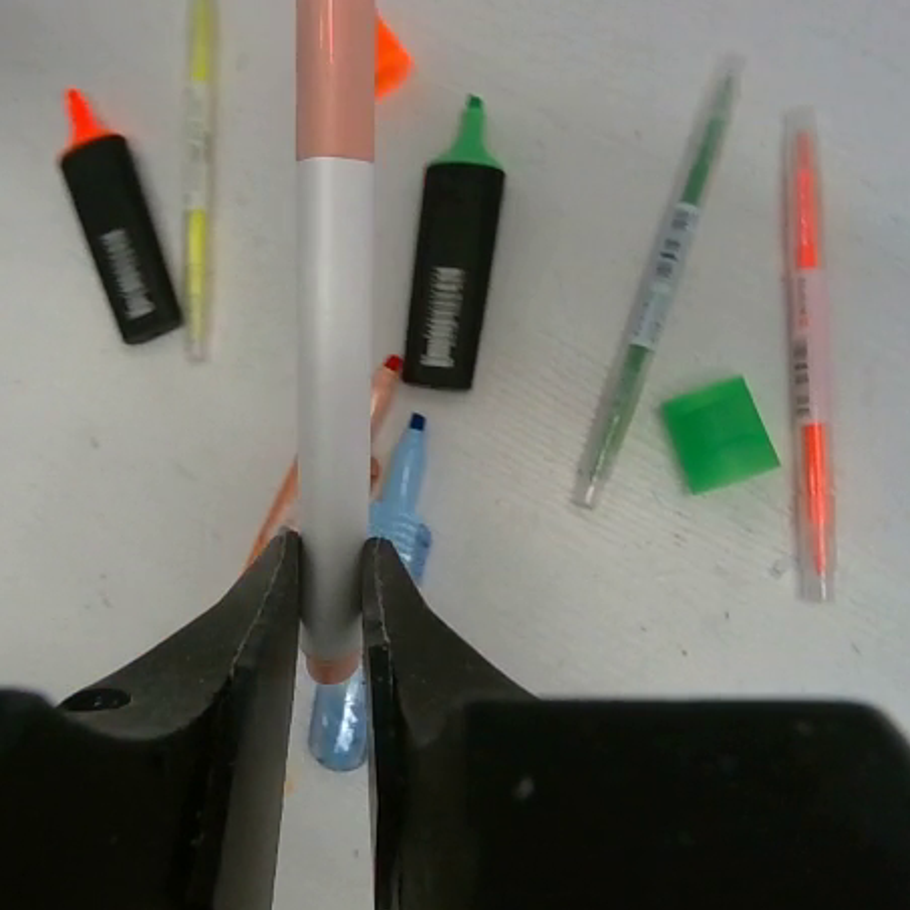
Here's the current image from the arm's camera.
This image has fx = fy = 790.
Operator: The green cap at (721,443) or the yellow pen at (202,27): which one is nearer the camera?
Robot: the green cap
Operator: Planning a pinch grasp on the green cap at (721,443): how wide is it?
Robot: 1 inch
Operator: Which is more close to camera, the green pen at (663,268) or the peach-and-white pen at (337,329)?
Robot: the peach-and-white pen
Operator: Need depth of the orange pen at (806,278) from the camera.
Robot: 9 inches
